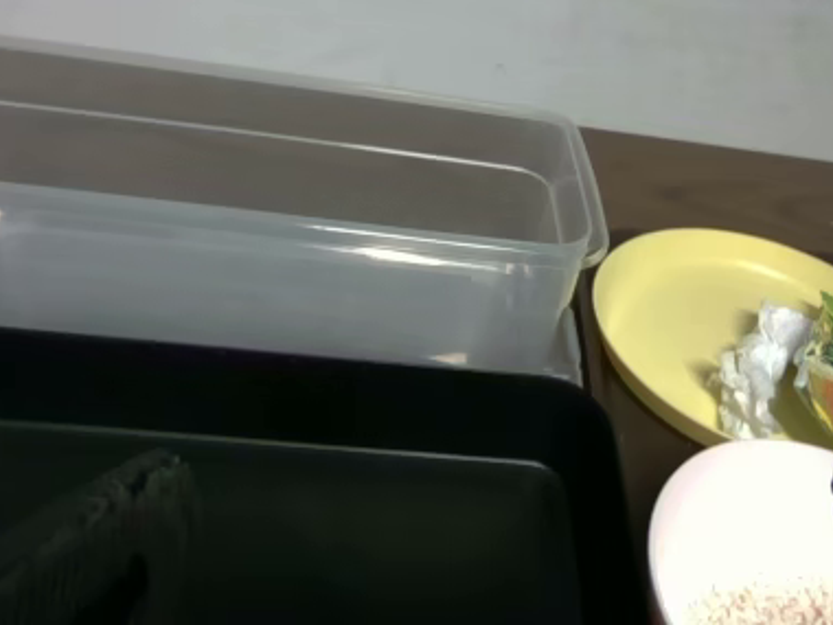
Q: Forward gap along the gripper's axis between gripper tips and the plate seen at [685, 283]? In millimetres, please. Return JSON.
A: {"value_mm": 294}
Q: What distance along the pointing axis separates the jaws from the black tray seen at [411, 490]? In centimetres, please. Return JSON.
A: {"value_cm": 13.7}
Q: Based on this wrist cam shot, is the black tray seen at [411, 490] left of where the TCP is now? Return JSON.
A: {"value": true}
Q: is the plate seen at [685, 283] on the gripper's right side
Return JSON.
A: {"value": true}
